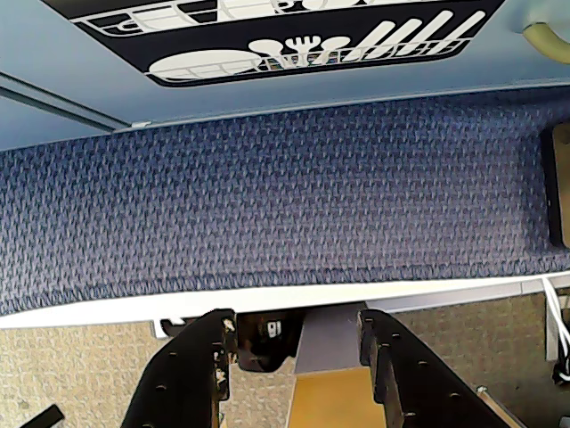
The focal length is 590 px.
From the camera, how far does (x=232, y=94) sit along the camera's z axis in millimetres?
267

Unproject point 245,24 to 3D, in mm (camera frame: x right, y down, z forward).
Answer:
(-20, -61, 189)

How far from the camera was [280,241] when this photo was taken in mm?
300

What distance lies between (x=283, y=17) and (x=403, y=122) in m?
0.124

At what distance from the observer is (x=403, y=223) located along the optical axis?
0.978 feet

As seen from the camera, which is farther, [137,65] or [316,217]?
[316,217]

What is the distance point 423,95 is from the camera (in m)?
0.294

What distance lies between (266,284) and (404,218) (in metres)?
0.079

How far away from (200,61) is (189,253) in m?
0.117

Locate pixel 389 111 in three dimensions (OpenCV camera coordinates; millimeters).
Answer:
(43, -50, 294)

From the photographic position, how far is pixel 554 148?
0.283 m

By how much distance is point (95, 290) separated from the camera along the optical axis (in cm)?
30.6

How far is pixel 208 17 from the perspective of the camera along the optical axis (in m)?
0.180

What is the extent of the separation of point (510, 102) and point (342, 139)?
8.8 centimetres

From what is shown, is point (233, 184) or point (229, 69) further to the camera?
point (233, 184)

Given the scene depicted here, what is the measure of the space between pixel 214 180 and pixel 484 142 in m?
0.139

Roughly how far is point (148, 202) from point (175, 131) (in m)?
0.039

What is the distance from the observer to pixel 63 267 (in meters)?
0.305

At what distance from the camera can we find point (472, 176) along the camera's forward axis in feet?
0.967

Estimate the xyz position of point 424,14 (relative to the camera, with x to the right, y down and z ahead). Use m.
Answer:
(0.040, -0.066, 0.193)
